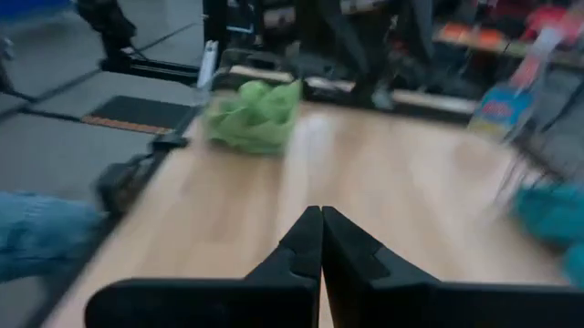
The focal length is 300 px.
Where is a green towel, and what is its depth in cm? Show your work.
Location: (250, 117)
Opposite edges: (206, 115), (295, 117)
Span in pixels = sqrt((295 - 206)^2 + (117 - 115)^2) = 89 px
True span: about 14.6 cm
Depth = focal length * true span / span in pixels = 300 * 14.6 / 89 = 49.2 cm
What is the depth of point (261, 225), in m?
0.375
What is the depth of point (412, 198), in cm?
46.9
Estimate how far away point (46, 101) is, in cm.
219.9
